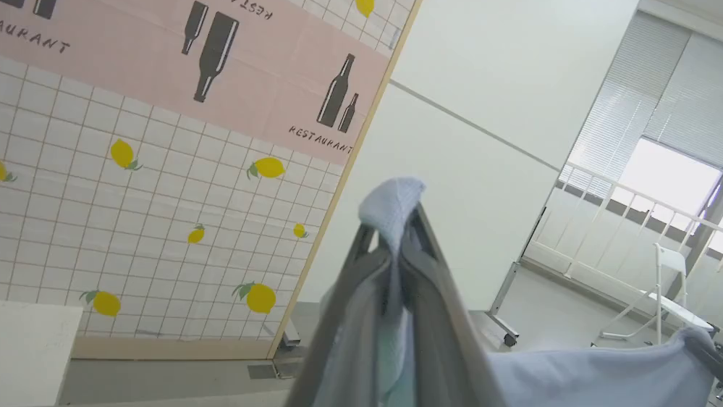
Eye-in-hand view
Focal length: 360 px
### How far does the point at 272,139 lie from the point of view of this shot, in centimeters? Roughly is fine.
84 cm.

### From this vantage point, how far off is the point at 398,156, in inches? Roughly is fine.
48 in.

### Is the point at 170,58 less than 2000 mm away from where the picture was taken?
Yes.

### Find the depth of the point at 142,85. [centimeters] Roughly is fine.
68 cm.

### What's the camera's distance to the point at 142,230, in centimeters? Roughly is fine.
80 cm.

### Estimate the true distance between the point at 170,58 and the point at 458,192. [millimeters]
1080 mm.

